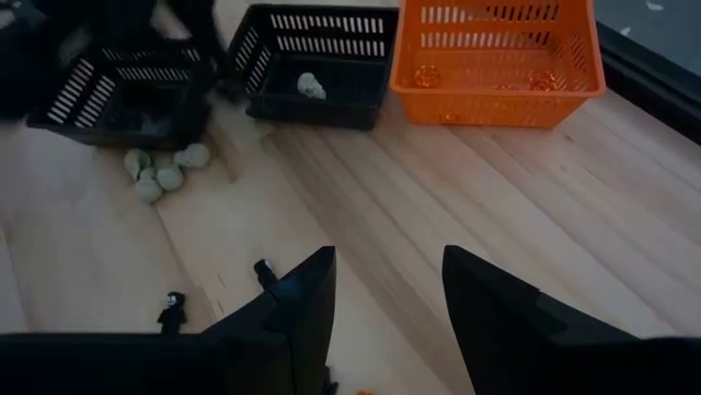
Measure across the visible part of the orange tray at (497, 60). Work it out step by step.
Physical span ≈ 15.3 cm
Edges: (392, 64), (601, 64)
Span in the image = 601 - 392 = 209 px
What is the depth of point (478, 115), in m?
0.297
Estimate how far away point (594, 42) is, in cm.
26.5
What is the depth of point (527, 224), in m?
0.276
